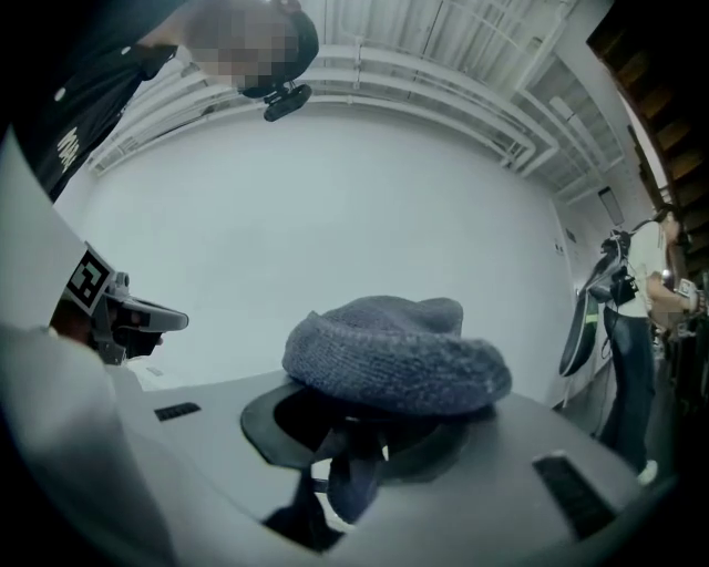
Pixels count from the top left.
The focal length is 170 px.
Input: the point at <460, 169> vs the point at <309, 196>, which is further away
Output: The point at <460, 169>.
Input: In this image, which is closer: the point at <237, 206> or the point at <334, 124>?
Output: The point at <237, 206>.
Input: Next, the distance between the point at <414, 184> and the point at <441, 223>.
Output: Approx. 28.0 cm.
